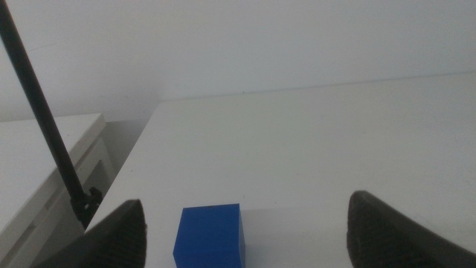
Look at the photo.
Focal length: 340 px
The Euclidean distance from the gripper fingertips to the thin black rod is 39.0 cm.
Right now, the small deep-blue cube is 15.2 cm from the gripper tips.
